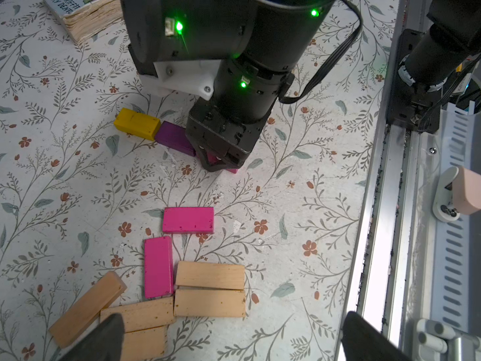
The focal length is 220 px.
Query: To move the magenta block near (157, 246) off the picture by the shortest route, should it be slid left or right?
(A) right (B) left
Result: B
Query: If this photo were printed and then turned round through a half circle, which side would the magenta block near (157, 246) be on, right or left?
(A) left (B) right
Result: B
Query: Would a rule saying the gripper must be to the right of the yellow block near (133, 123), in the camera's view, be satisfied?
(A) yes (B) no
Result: A
